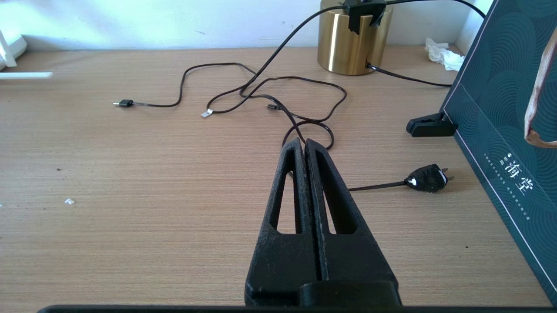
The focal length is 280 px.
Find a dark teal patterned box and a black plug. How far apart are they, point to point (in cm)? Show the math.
Dark teal patterned box: pixel (494, 92), depth ≈ 31.2 cm
Black plug: pixel (428, 179), depth ≈ 32.0 cm
Offset in the image plane ≈ 12.1 cm
Depth offset = 32.0 - 31.2 = 0.8 cm
Distance = √(offset in the image plane² + depth offset²) = √(12.1² + 0.8²) = 12.1 cm
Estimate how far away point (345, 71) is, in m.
0.482
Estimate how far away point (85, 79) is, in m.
0.496
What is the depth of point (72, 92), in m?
0.471
